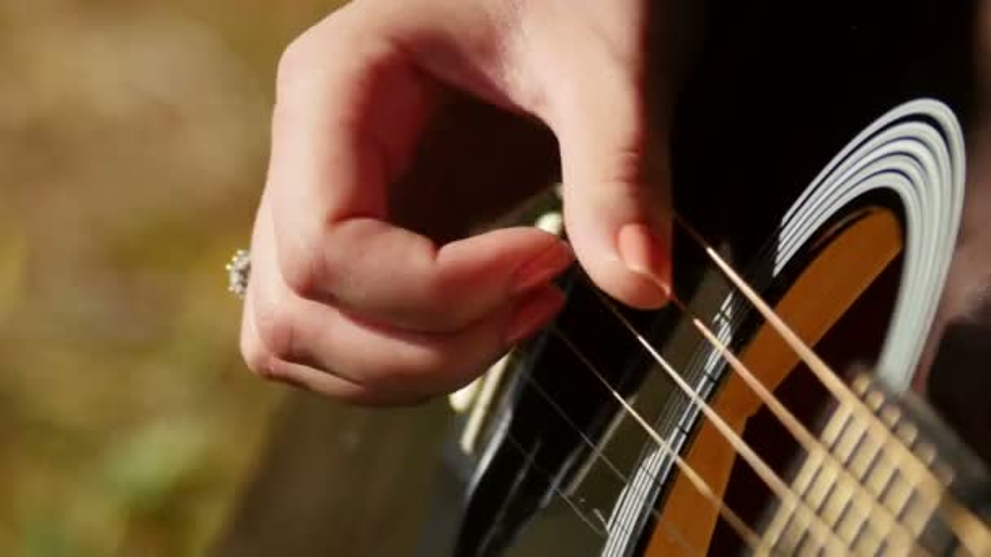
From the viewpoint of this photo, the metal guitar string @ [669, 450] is 36 cm away.
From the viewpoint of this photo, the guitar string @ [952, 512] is 29 cm away.
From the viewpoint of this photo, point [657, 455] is 36 cm away.
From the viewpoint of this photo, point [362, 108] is 37 cm away.
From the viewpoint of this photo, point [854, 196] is 32 cm away.
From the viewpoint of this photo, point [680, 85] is 36 cm away.
